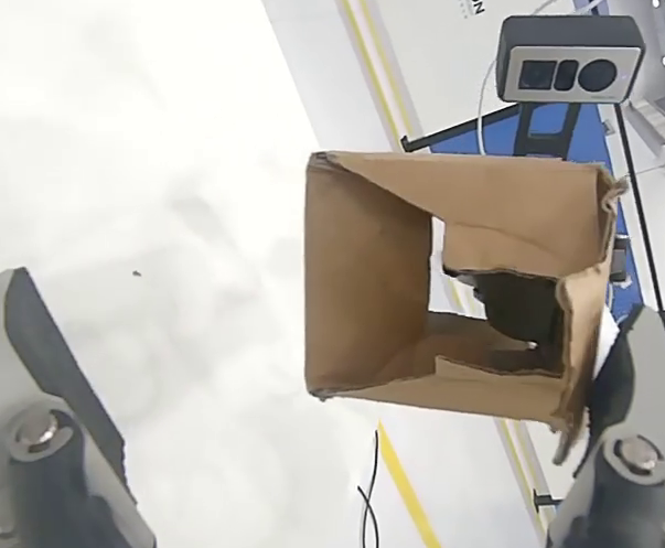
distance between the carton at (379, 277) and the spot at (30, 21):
0.29 m
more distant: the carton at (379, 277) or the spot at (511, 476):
the spot at (511, 476)
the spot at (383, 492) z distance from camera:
1.89 m
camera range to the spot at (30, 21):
0.31 m
